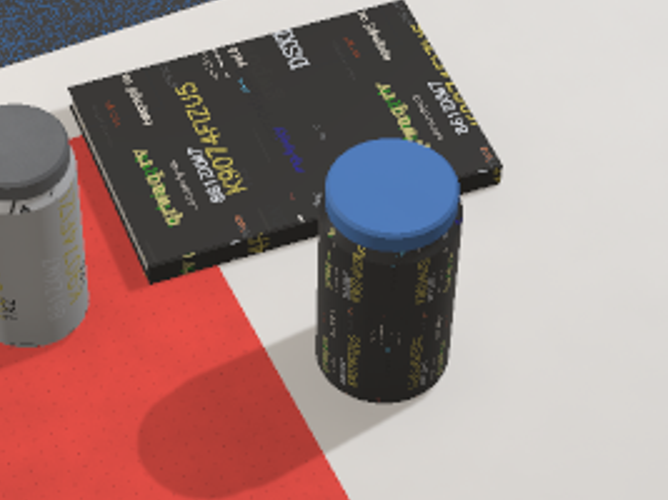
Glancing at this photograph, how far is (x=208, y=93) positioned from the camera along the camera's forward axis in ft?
4.832

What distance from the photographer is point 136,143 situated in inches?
56.83

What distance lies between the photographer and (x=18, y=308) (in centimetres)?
132.5

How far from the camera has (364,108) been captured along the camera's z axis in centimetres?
146.7

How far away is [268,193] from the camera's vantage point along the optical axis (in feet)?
4.656

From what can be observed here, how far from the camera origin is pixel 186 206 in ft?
4.630

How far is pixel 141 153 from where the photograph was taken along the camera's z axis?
143.8 cm

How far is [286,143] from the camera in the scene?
144.6cm

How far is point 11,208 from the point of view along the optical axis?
4.140 ft
